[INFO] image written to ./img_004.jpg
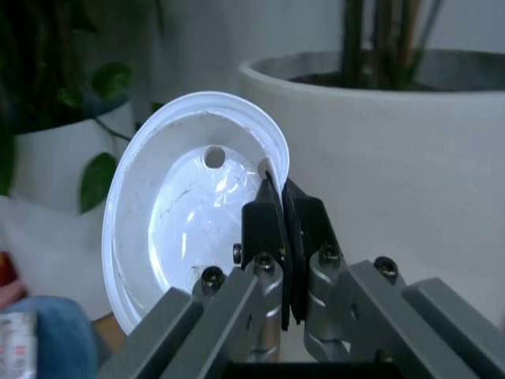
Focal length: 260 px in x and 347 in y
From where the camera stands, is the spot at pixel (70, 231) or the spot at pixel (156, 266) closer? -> spot at pixel (156, 266)
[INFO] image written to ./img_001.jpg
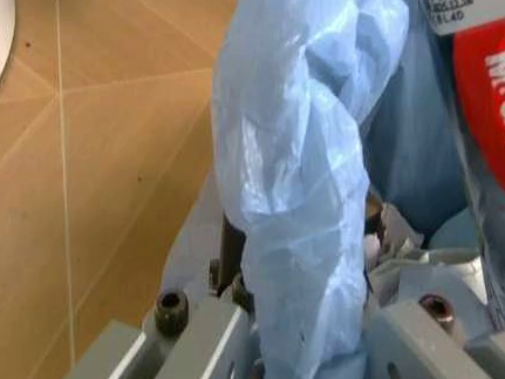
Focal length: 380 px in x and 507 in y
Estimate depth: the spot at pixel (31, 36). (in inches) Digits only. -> 17.8
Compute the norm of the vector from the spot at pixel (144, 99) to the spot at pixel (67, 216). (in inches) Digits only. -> 5.2
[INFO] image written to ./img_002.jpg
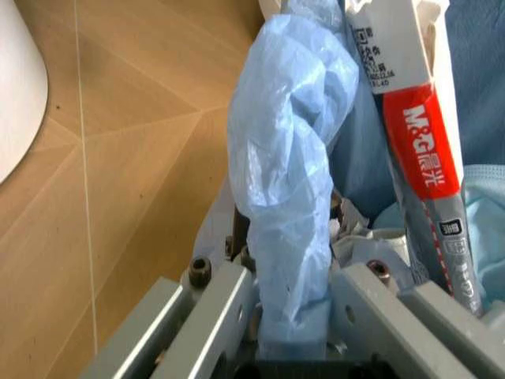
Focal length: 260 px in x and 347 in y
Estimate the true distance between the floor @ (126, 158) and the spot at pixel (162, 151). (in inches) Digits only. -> 2.2
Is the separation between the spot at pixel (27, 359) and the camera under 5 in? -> No.
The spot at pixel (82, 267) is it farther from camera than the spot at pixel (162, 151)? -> No.
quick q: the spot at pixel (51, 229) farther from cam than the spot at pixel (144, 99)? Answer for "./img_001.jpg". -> No.
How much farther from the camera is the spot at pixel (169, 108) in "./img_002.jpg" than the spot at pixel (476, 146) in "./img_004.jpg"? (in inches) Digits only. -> 10.2
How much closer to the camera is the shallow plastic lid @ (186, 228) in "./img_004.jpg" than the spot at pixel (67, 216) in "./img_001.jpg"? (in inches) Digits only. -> 8.6
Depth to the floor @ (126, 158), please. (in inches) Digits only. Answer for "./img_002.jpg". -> 16.3
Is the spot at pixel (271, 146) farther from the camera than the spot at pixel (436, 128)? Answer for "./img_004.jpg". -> No.
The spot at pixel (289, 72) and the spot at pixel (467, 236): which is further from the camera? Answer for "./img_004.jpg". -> spot at pixel (289, 72)
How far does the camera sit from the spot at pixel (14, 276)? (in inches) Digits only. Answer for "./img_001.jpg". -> 14.1
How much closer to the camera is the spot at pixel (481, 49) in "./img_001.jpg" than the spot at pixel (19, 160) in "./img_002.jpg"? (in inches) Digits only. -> 11.5
